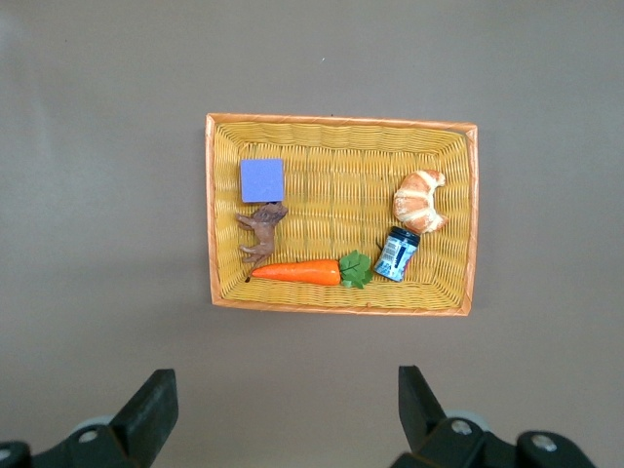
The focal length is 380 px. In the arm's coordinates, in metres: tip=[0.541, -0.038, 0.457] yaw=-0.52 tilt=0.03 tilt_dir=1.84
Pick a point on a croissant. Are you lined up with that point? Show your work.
Croissant: pixel (414, 210)
Going straight down, the gripper lands at: (311, 246)
Offset right in the image ≈ 0.157 m
Offset up in the image ≈ 0.059 m
Image right, in the arm's axes = (cos(yaw), sin(yaw)) = (cos(-0.52), sin(-0.52)) = (0.868, -0.497)
Image up, in the arm's axes = (-sin(yaw), cos(yaw)) = (0.497, 0.868)
Move = offset right * image right + offset up * image up = 0.157 * (0.868, -0.497) + 0.059 * (0.497, 0.868) = (0.166, -0.027) m
Target = tip + move = (0.541, -0.038) + (0.166, -0.027) = (0.707, -0.065) m
Distance to move = sqrt(0.166^2 + (-0.027)^2) = 0.168 m
Lined up (within 0.02 m)? 0.168 >= 0.02, so no
